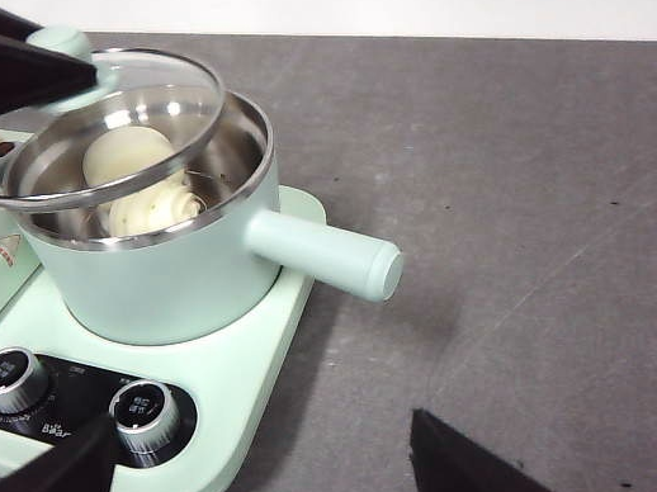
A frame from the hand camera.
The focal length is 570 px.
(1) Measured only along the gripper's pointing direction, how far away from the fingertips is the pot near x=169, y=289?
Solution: about 186 mm
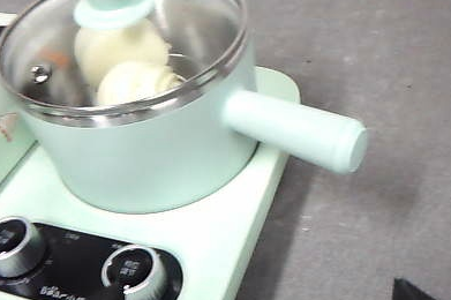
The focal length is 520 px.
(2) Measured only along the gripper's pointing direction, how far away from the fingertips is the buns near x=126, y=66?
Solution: about 244 mm
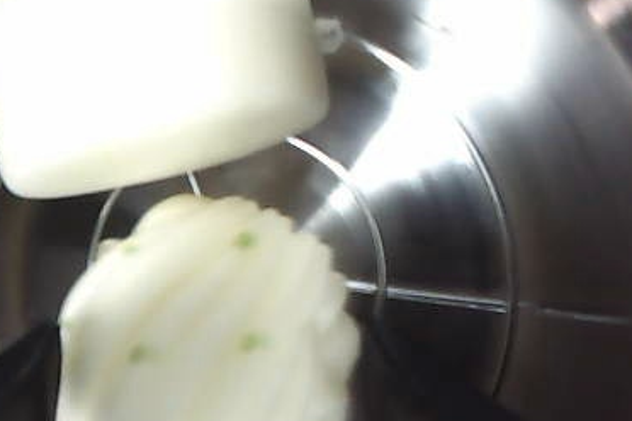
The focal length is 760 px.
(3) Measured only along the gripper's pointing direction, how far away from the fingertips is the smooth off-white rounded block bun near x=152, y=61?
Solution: about 13 mm
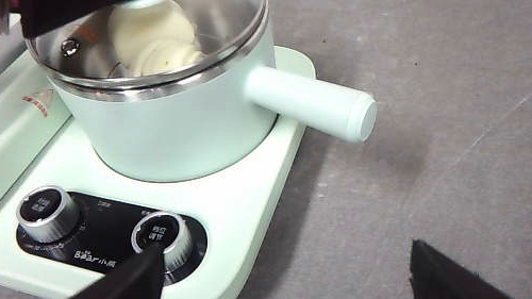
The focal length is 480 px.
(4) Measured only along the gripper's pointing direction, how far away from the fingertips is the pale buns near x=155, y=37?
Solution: about 245 mm
